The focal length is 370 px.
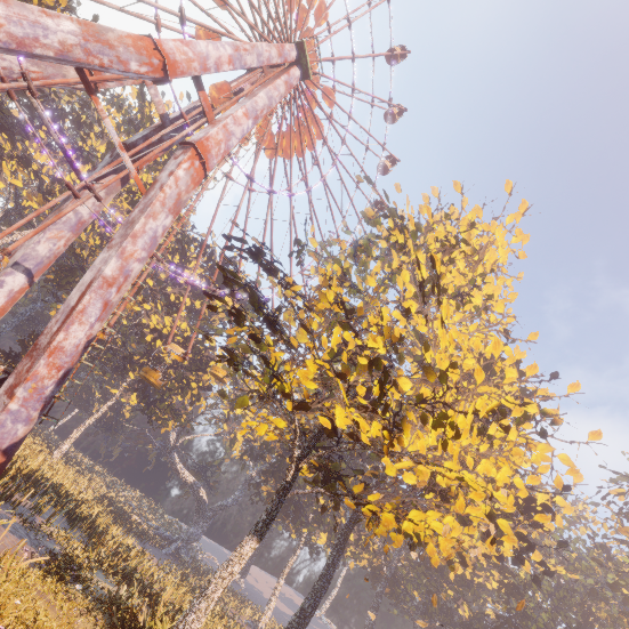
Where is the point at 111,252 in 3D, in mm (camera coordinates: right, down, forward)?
(-8478, -2618, 15614)

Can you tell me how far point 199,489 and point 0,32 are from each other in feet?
182

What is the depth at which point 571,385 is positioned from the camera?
39.7 feet

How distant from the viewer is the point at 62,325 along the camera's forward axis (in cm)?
1430

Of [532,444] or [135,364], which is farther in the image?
[135,364]

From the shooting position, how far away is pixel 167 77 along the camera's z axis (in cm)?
1586

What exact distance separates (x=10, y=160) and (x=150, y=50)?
3168 centimetres

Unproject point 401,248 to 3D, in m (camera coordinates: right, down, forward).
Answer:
(3.76, -2.87, 15.49)

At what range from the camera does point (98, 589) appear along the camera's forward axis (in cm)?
1544

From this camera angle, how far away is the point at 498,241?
14.8 m

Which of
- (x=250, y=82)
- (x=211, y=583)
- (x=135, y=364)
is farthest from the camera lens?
(x=135, y=364)

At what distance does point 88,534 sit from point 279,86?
101 ft

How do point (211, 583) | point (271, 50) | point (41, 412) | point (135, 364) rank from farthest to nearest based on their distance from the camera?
point (135, 364) > point (271, 50) > point (41, 412) > point (211, 583)

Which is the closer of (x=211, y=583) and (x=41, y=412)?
(x=211, y=583)

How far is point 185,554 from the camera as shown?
165ft

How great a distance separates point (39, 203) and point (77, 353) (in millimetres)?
34765

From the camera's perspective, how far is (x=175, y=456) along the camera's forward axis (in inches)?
2137

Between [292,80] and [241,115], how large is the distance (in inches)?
239

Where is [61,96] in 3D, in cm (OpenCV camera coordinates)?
(-3876, -3361, 5694)

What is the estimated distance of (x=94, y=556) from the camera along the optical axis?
18.8 meters

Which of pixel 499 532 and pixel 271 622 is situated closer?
pixel 499 532

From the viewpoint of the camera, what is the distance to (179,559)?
48.5 meters

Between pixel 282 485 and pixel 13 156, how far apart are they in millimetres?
41733
